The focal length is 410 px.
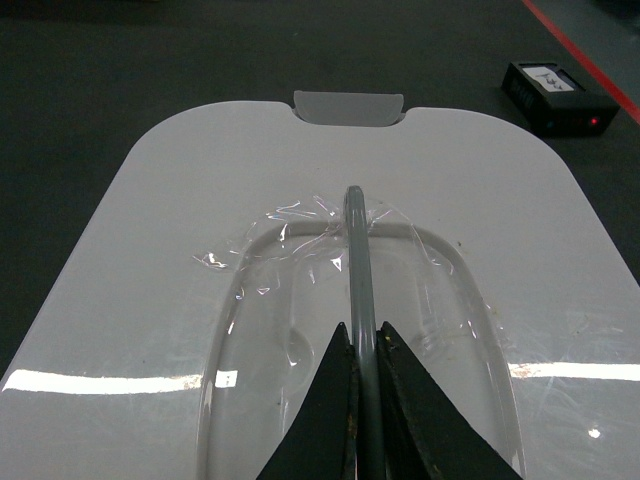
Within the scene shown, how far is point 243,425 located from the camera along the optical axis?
116 millimetres

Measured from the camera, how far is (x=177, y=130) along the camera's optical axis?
0.681 feet

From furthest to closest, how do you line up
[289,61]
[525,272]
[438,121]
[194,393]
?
[289,61] → [438,121] → [525,272] → [194,393]

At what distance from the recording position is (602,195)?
1.455 feet

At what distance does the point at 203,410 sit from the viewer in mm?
116

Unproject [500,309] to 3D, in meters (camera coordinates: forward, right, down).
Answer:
(0.143, 0.062, 0.022)

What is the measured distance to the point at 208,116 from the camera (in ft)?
0.708

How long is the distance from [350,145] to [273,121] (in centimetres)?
4.5

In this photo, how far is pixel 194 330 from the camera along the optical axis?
0.133m

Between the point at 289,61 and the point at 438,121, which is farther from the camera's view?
the point at 289,61

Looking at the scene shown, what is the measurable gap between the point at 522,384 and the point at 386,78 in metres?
0.588

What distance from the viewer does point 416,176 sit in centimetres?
18.8

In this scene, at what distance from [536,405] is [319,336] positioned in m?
0.070

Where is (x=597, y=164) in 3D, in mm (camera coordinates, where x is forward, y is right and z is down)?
(483, 327, -103)

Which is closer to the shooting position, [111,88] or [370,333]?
[370,333]

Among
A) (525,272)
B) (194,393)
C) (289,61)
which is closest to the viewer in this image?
(194,393)

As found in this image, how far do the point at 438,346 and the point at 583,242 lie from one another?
86 millimetres

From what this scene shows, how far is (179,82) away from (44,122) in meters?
0.183

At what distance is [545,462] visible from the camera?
11.0 centimetres

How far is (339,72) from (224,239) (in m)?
0.541

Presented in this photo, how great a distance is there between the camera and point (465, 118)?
22.3 cm

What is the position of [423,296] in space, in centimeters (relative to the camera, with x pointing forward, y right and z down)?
(14.8, 3.5, 1.7)
